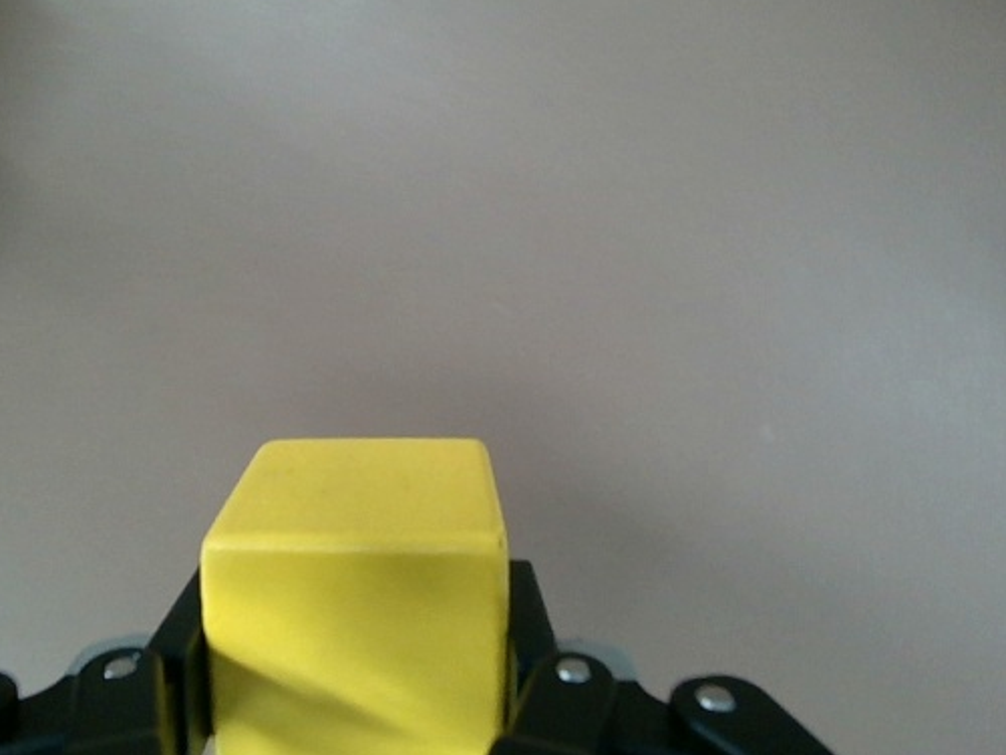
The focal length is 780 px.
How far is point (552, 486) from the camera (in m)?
0.466
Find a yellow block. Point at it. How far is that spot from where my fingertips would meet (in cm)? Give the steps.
Where the fingertips would meet: at (372, 602), depth ≈ 16.4 cm
Yellow block: at (353, 562), depth ≈ 12.7 cm
Forward = object depth − fingertip depth = 12.7 − 16.4 = -3.7 cm
Right of the fingertips ≈ -0.1 cm
Down from the fingertips ≈ -2.0 cm
Total distance = √(forward² + right² + down²) = √((-3.7)² + (-0.1)² + (-2.0)²) = 4.2 cm
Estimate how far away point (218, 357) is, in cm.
45.8
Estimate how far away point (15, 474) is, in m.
0.473
